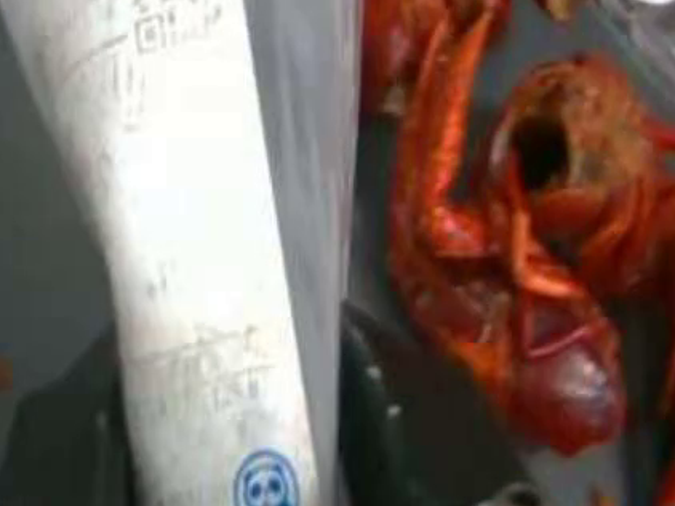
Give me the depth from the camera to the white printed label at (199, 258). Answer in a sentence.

That's 0.101m.

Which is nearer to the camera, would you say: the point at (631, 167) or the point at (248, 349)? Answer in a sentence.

It looks like the point at (248, 349) is nearer.

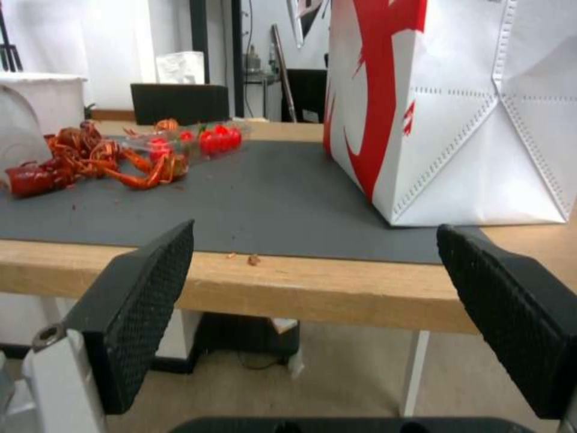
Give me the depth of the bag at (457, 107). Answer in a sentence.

That's 0.254m.

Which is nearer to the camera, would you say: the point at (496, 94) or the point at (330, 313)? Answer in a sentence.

It looks like the point at (330, 313) is nearer.

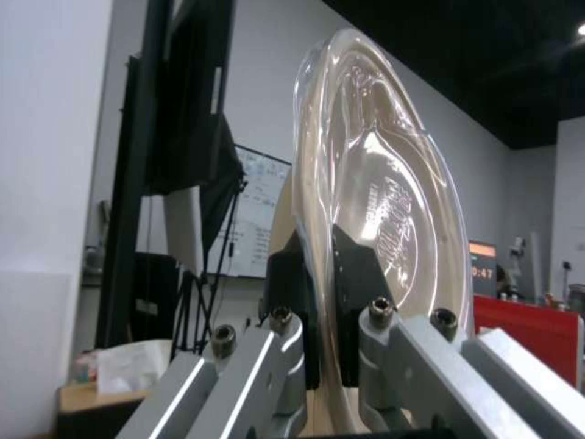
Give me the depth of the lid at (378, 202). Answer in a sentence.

That's 0.171m.

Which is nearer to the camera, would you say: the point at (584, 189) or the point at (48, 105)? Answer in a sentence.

It looks like the point at (48, 105) is nearer.

